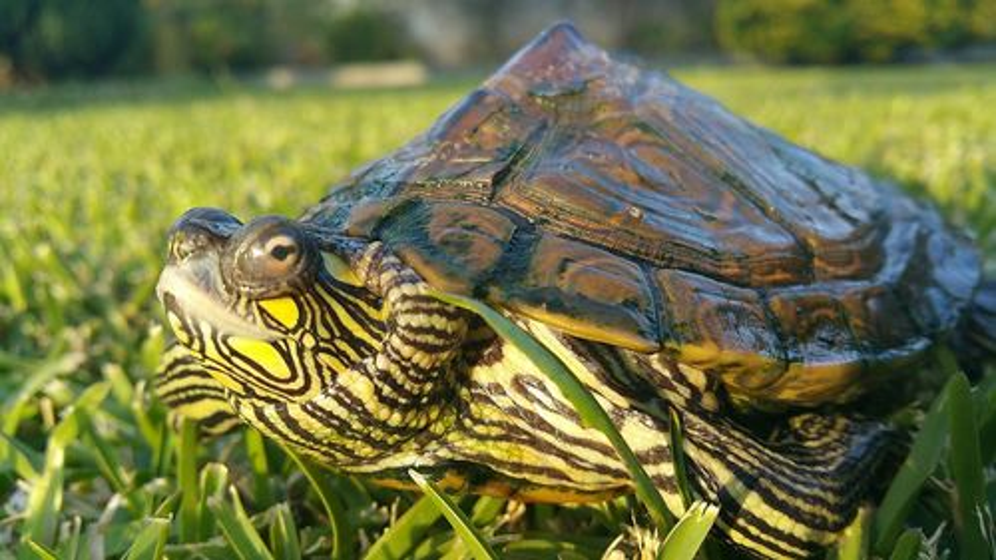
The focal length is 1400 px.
Report the depth value at the turtle shell seen at column 664, row 228.
[a] 8.4 inches
[b] 18.3 inches
[c] 3.9 inches
Answer:
[a] 8.4 inches
What is the Euclidean distance between the spot at column 626, row 264 and the turtle shell seen at column 664, row 228? Answer in inches.
Answer:
0.5 inches
distance camera the spot at column 626, row 264
[a] 13.6 inches
[b] 8.0 inches
[c] 38.8 inches
[d] 22.9 inches
Answer:
[b] 8.0 inches
camera to the grass blade seen at column 574, row 397 distance pls
[a] 12.4 inches
[b] 7.0 inches
[c] 4.0 inches
[d] 21.8 inches
Answer:
[b] 7.0 inches
what is distance of the spot at column 403, row 379 to the camera
[a] 3.2 inches
[b] 4.9 inches
[c] 7.5 inches
Answer:
[c] 7.5 inches
